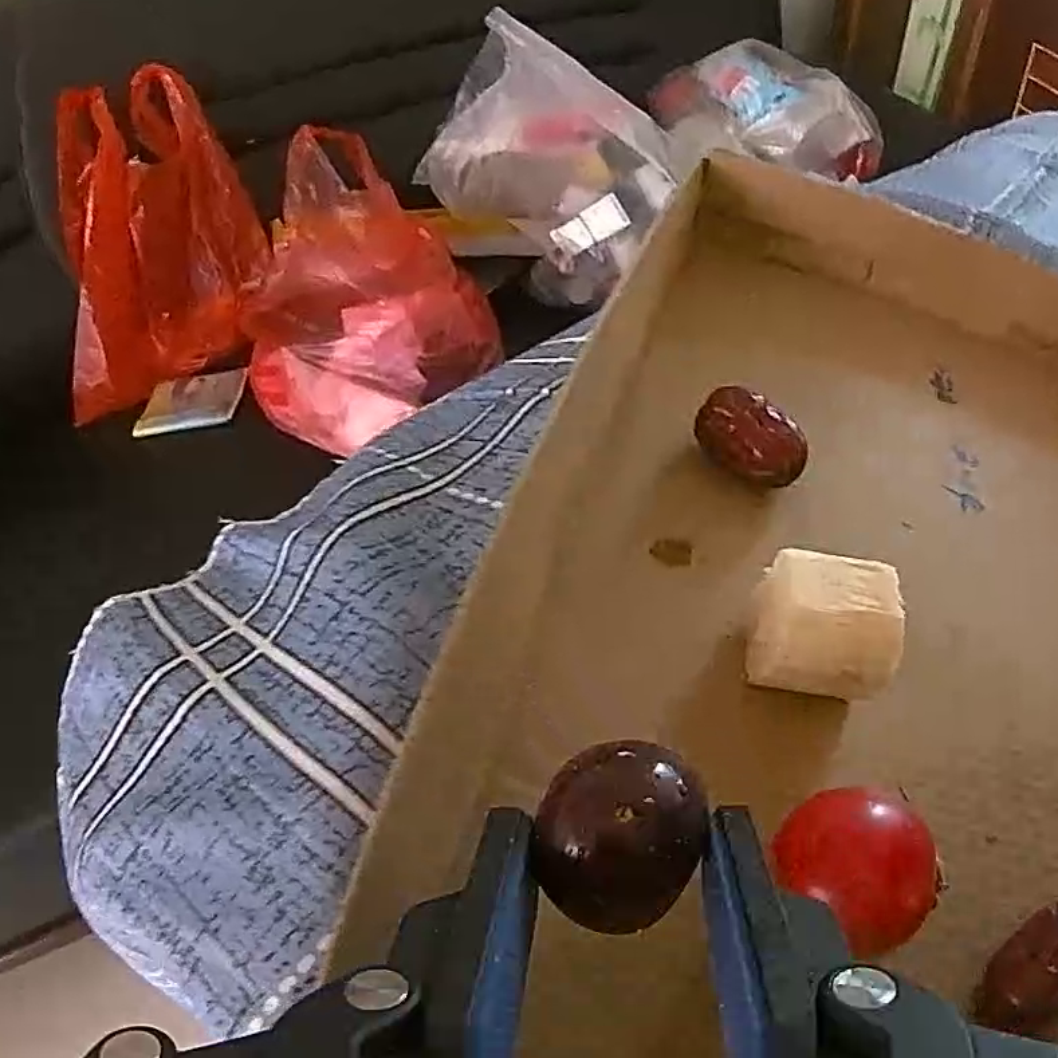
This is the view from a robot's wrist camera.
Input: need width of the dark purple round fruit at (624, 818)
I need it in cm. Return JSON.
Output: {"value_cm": 2.4}
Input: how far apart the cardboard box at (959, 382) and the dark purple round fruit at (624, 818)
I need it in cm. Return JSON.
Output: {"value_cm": 22.0}
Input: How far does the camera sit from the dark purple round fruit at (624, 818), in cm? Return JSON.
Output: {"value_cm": 11.0}
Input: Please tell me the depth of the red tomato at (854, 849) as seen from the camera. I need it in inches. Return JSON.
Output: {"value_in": 5.3}
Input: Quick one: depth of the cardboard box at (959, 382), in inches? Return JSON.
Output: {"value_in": 10.3}
